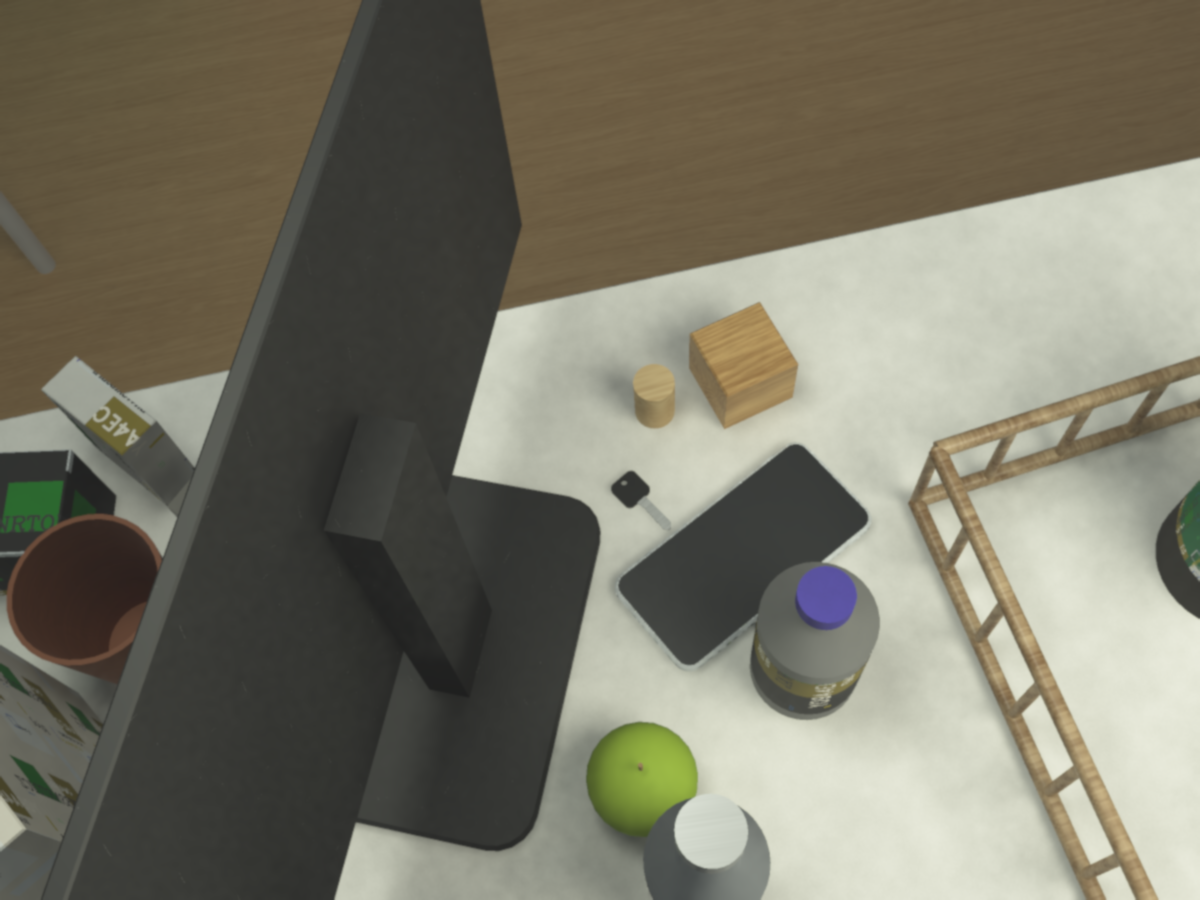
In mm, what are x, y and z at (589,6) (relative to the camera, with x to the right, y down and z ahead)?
(-16, -697, 2184)

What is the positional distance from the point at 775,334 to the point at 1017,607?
0.23 m

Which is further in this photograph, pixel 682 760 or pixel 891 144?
pixel 891 144

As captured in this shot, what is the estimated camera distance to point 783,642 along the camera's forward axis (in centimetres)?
72.7

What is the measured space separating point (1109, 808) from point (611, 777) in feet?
0.84

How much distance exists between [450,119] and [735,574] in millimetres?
334

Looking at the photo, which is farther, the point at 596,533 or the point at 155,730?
the point at 596,533

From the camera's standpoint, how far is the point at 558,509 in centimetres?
86.8

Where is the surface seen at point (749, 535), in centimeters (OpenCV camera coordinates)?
(9.2, 5.3, 85.7)

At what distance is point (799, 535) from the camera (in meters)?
0.85

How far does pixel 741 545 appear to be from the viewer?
2.803 ft

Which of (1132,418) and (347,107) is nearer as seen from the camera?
(347,107)

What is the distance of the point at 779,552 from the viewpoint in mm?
851

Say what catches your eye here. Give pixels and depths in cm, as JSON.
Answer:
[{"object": "key", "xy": [638, 496], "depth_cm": 87.6}, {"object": "monitor", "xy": [349, 529], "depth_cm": 57.9}]

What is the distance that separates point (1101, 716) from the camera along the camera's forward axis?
81.0 centimetres

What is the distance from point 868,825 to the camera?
79.1 cm

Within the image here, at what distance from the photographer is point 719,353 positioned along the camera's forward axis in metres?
0.86

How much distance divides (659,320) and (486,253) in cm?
18.2
